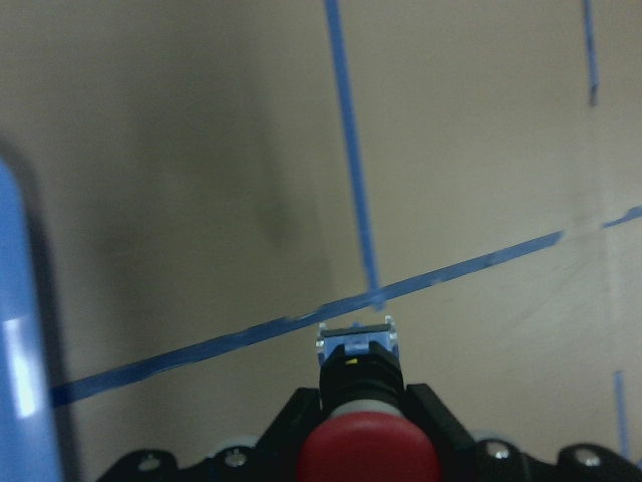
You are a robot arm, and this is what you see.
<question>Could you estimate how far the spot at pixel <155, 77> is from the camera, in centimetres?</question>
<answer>Roughly 25.3cm.</answer>
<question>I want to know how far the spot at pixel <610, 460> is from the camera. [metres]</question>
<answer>Roughly 0.097m.</answer>
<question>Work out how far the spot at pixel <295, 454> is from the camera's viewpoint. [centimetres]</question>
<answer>Roughly 11.6cm.</answer>
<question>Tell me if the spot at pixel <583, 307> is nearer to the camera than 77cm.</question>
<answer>Yes.</answer>
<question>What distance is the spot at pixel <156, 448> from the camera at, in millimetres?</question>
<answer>Roughly 257mm.</answer>
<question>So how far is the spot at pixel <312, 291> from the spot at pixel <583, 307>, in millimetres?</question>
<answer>Roughly 261mm.</answer>
